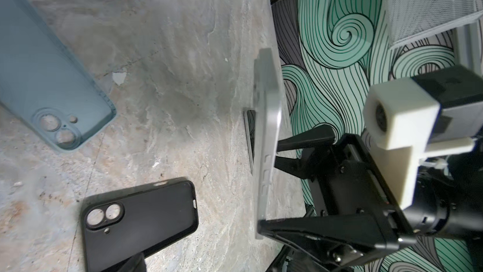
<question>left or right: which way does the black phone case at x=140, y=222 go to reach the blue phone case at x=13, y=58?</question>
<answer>left</answer>
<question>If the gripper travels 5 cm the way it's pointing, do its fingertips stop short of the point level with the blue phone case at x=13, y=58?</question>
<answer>yep</answer>
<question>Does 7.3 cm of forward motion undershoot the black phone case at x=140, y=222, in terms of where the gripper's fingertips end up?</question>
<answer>yep</answer>
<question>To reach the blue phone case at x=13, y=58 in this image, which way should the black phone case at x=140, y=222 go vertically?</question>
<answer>up</answer>
